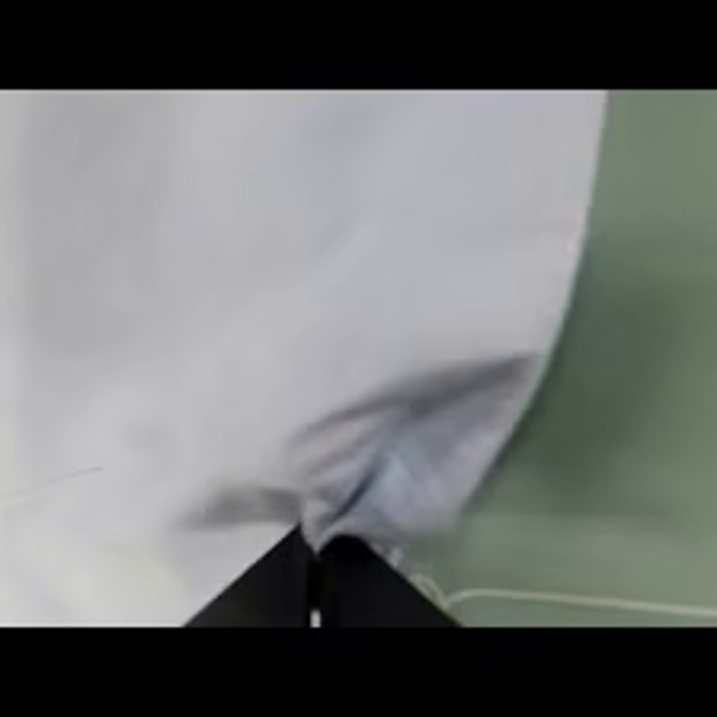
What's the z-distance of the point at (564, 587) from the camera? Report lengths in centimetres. Roughly 14.7 centimetres
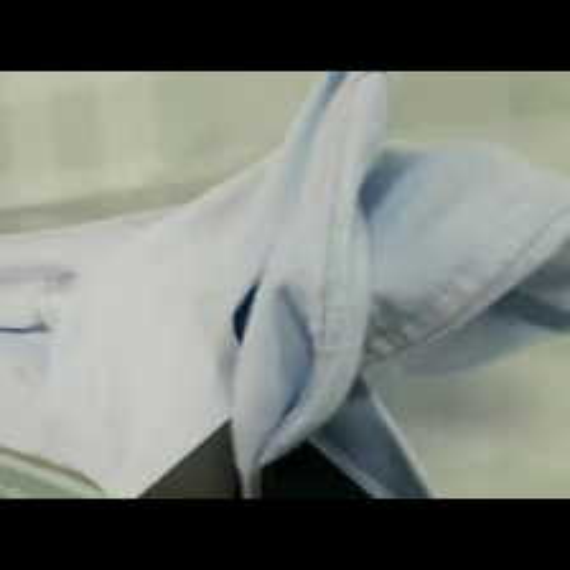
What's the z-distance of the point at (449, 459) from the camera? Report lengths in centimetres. Roughly 20.9 centimetres
